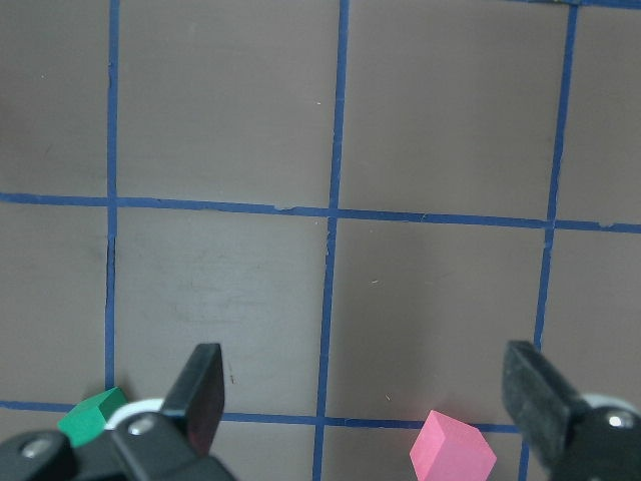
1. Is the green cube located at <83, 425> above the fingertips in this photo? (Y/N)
N.
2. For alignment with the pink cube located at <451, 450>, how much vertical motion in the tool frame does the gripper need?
That's 23.5cm down, gripper frame.
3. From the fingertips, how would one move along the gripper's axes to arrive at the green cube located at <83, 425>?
The fingertips need to go 26.5cm to the left, 21.0cm down and 26.8cm forward.
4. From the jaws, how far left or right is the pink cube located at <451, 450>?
It's 10.6cm to the right.
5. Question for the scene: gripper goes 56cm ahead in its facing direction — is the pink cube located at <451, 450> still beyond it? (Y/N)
N
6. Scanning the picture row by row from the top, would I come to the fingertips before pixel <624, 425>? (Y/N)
Y.
